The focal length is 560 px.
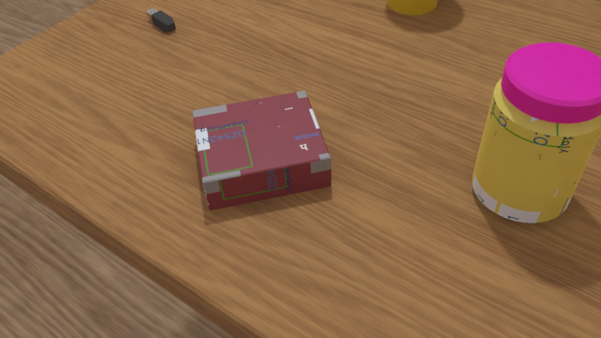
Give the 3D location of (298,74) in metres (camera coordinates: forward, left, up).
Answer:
(0.466, 0.002, 0.078)

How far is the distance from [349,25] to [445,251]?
0.256 meters

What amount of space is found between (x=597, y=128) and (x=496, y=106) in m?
0.052

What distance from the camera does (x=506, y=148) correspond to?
0.314 meters

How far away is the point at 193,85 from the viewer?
18.21 inches

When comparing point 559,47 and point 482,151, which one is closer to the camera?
point 559,47

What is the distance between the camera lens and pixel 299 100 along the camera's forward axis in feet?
1.306

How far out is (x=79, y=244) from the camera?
1.227 metres

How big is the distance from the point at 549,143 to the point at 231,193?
0.619 feet

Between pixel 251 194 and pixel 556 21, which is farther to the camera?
pixel 556 21

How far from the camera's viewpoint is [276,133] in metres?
0.376

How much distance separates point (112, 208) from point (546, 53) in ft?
0.924

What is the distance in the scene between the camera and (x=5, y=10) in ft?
6.396

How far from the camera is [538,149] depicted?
0.300 metres

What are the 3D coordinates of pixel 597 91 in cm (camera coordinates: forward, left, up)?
(28.3, -14.9, 3.9)

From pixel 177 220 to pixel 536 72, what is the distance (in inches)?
9.09

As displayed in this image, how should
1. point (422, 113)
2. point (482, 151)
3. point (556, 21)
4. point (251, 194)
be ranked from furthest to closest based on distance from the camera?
point (556, 21) > point (422, 113) > point (251, 194) > point (482, 151)

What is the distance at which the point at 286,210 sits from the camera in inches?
14.38

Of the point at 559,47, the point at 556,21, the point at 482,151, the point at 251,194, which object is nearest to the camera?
the point at 559,47

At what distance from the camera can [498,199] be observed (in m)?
0.340

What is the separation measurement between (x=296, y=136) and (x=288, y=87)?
94mm

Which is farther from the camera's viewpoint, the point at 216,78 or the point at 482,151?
the point at 216,78

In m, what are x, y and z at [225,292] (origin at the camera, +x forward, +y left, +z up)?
(0.325, 0.044, -0.071)
